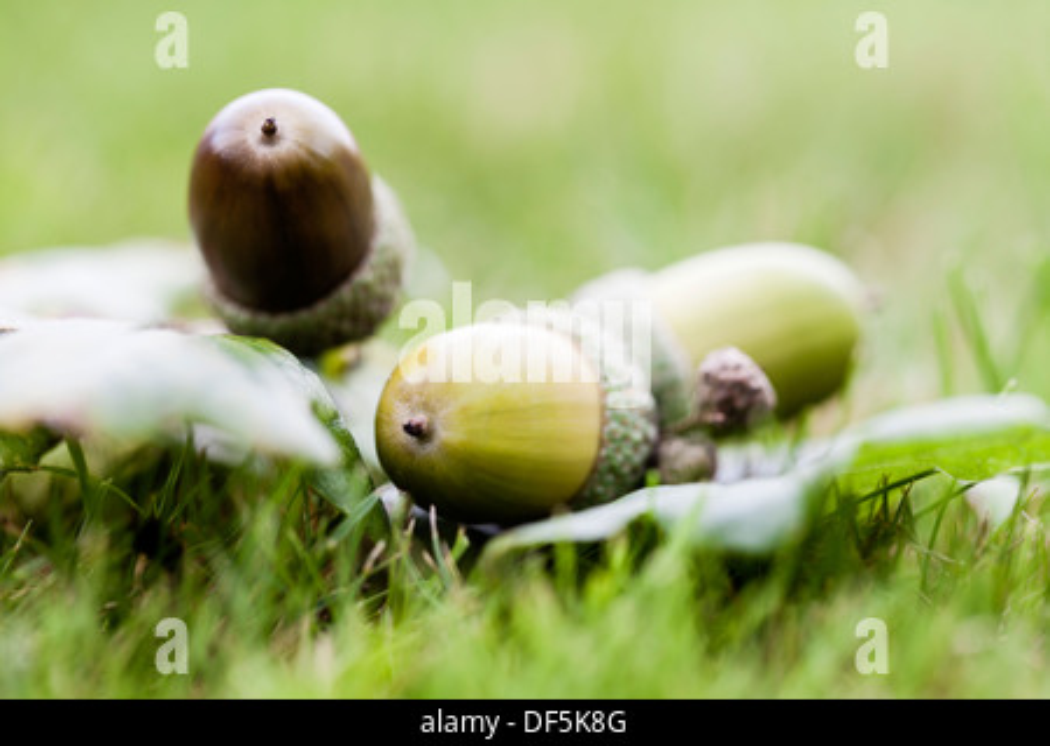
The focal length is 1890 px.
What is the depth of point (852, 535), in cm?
16.6
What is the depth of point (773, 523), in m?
0.15
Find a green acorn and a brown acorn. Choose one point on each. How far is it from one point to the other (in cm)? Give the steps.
Green acorn: pixel (747, 318), depth ~ 19.8 cm
Brown acorn: pixel (295, 224), depth ~ 17.4 cm
Difference across the image ~ 4.5 cm
Depth difference = 19.8 - 17.4 = 2.4 cm
Straight-line distance = sqrt(difference across the image**2 + depth difference**2) = sqrt(4.5**2 + 2.4**2) = 5.1 cm
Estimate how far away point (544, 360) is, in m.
0.17
